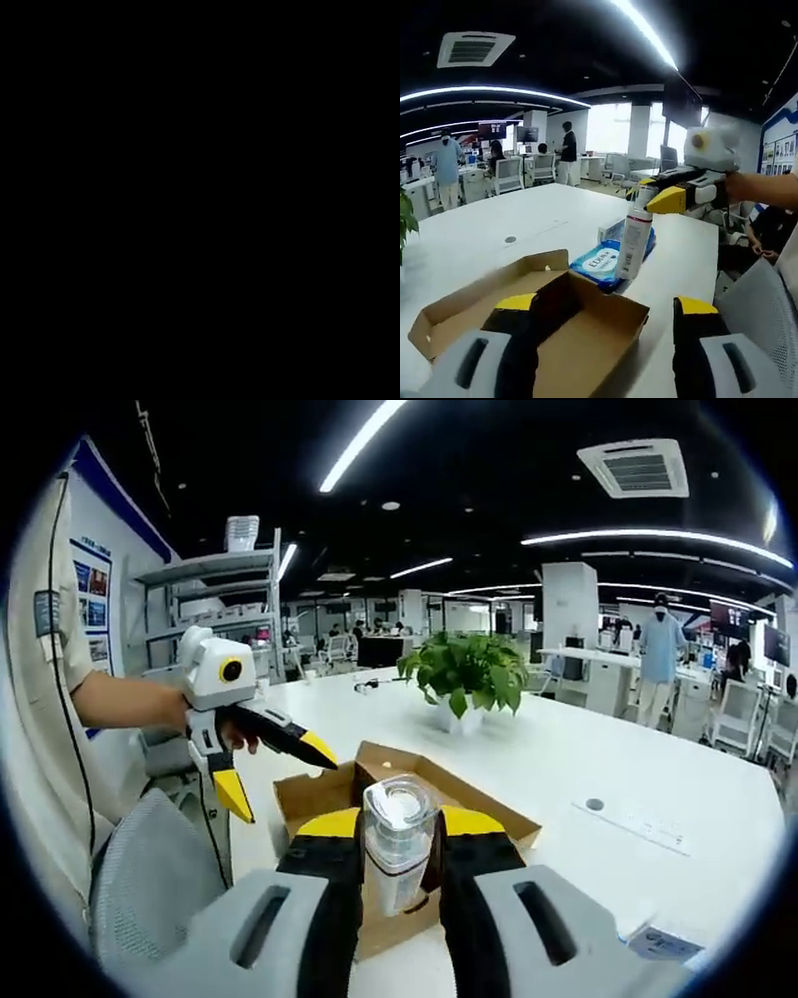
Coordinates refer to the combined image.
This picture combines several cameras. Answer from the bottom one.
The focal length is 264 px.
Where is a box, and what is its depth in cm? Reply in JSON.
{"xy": [515, 824], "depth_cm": 33.9}
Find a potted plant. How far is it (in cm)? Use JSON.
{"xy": [469, 668], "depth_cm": 65.2}
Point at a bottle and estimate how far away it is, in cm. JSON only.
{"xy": [399, 819], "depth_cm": 9.5}
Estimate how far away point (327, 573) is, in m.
5.425
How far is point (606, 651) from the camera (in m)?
3.933
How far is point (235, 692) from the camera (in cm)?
23.3
